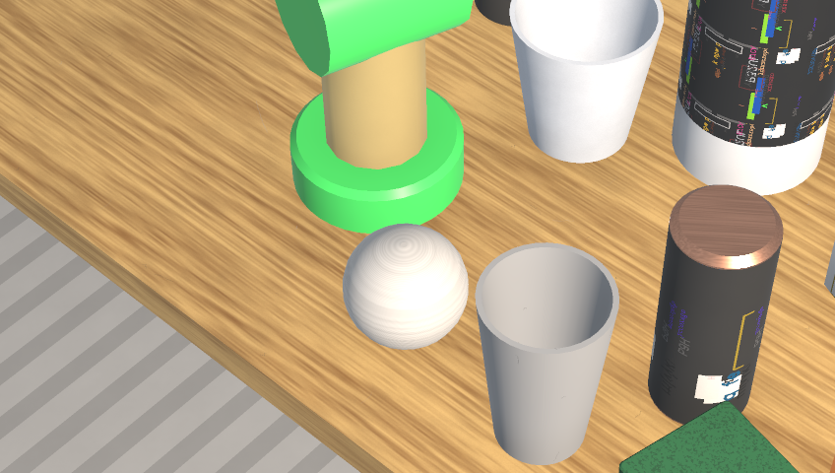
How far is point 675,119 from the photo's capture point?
1024 mm

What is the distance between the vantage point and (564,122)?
3.287 feet

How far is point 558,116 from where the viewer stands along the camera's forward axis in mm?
999

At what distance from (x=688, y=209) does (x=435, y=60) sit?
307 mm

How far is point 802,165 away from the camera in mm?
1004

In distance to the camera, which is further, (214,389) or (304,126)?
(214,389)

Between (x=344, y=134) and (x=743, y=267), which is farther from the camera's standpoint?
(x=344, y=134)

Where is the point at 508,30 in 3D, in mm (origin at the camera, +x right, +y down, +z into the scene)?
(58, -130, 1109)

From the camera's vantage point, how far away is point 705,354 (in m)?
0.855

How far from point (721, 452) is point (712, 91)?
0.717 feet

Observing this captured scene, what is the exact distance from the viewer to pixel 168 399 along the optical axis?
6.046 feet

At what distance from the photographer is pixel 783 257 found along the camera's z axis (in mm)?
980

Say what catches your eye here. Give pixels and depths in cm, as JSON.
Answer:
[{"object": "ball", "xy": [405, 286], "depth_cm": 89.5}]

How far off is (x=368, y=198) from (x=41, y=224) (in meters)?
0.206

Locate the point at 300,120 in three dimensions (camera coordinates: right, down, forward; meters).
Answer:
(-0.067, -0.067, 1.009)

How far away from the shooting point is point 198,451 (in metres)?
1.798

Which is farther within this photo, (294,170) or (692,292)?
(294,170)

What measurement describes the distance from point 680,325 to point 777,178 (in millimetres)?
189
